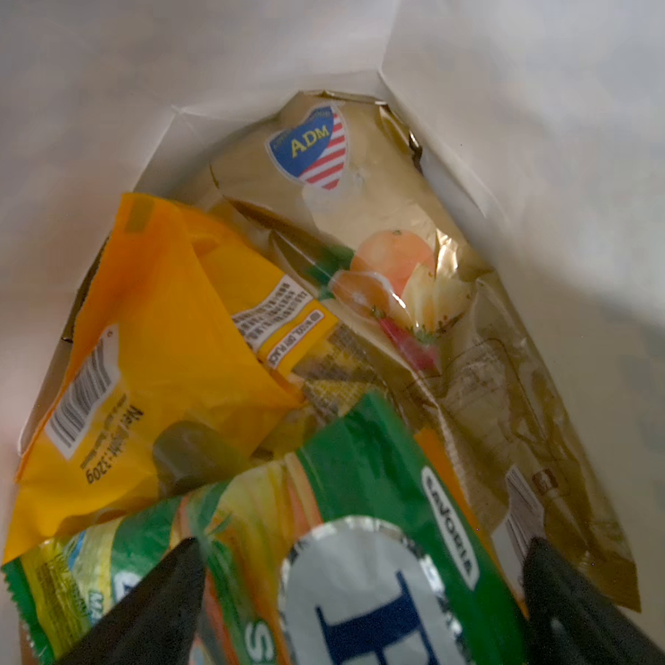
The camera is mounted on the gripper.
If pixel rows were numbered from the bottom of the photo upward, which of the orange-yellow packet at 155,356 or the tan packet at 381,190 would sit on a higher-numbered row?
the tan packet
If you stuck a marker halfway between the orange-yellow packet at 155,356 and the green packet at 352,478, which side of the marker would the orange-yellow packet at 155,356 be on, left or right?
left
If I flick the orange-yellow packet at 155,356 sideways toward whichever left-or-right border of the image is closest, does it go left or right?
left
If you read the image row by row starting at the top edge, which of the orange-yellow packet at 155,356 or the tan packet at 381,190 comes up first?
the tan packet
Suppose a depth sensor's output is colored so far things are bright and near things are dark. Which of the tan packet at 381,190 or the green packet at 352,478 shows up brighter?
the tan packet
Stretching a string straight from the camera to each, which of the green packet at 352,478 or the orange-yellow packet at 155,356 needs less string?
the green packet
